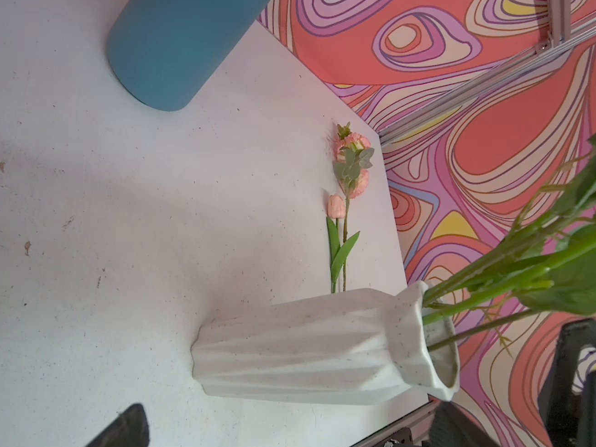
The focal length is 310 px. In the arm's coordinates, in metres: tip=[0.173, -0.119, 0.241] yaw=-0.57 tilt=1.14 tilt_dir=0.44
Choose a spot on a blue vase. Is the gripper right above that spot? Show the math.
Blue vase: at (180, 40)
Spot straight below the gripper: (63, 403)
Gap right in the picture ≈ -0.004 m
Gap up in the picture ≈ 0.291 m
Picture right, in the arm's axes = (cos(yaw), sin(yaw)) = (cos(-0.57), sin(-0.57)) = (0.842, -0.540)
Picture up, in the arm's axes = (-sin(yaw), cos(yaw)) = (0.540, 0.842)
Move = gap right * picture right + gap up * picture up = -0.004 * (0.842, -0.540) + 0.291 * (0.540, 0.842) = (0.154, 0.247) m
New position = tip + move = (0.173, -0.119) + (0.154, 0.247) = (0.327, 0.128) m
Distance to move = sqrt(0.154^2 + 0.247^2) = 0.291 m
Lined up (within 0.02 m)? 0.291 >= 0.02, so no
